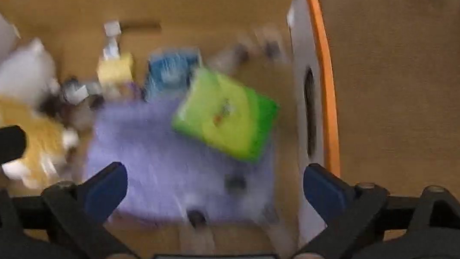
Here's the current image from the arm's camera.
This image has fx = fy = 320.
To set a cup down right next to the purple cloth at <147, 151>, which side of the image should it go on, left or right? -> left
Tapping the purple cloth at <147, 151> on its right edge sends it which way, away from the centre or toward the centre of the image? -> away from the centre
